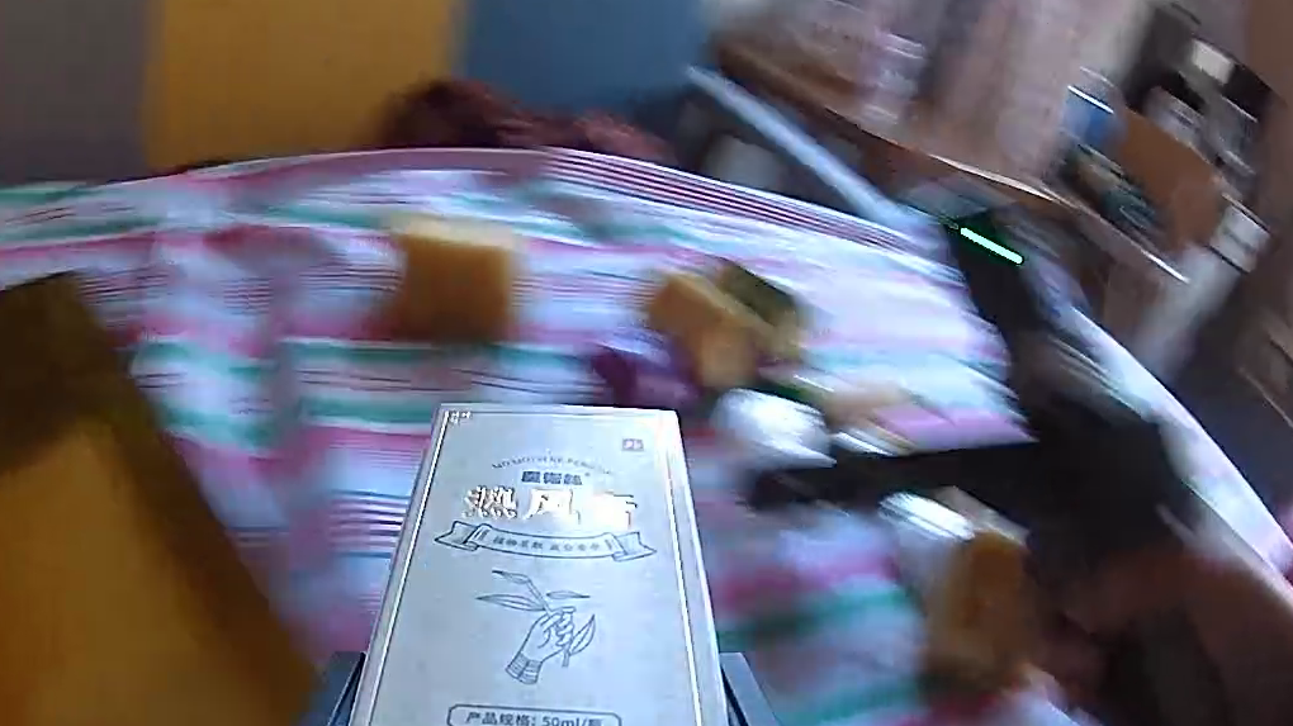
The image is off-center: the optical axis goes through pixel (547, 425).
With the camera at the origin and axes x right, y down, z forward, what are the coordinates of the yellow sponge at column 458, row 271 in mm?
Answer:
-37, -90, 361
